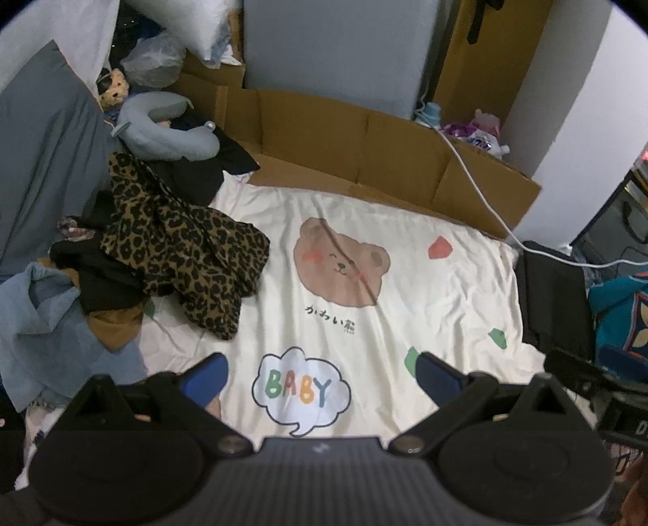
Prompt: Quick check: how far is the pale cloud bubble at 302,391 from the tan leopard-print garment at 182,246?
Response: 11.6 inches.

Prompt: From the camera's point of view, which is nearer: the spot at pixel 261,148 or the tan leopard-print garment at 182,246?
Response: The tan leopard-print garment at 182,246.

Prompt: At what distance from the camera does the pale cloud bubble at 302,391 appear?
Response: 18.2 inches.

